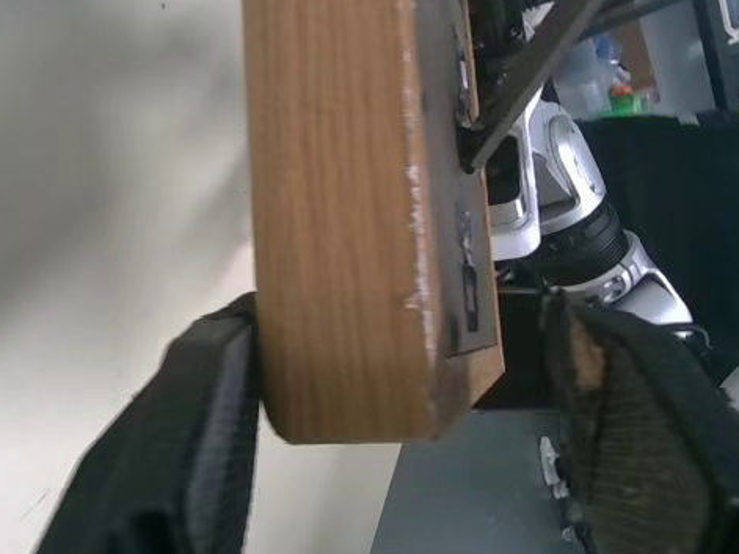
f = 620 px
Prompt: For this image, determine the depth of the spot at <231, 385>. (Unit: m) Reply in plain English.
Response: The spot at <231, 385> lies at roughly 0.078 m from the camera.

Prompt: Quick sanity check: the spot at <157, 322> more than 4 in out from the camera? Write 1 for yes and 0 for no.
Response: 1

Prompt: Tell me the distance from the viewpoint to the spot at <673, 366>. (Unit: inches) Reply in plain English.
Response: The estimated depth of the spot at <673, 366> from the camera is 2.9 in.

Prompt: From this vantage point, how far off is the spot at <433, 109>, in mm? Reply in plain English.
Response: The z-distance from the camera to the spot at <433, 109> is 91 mm.

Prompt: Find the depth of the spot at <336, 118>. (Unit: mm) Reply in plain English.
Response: In camera coordinates, the spot at <336, 118> has a depth of 84 mm.

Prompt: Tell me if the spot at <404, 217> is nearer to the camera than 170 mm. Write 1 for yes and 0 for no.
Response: 1

